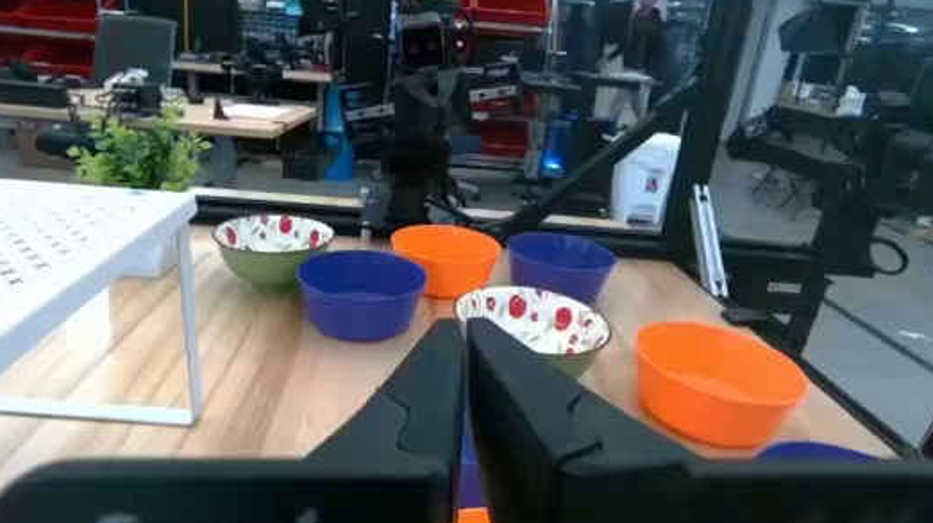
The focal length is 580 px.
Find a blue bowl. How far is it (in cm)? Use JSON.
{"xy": [360, 311], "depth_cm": 49.0}
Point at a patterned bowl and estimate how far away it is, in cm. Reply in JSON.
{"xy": [272, 232], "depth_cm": 63.9}
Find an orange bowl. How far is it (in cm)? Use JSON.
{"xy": [458, 272], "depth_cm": 58.9}
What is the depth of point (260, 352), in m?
0.472
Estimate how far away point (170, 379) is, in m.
0.425
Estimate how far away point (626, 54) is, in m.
3.347
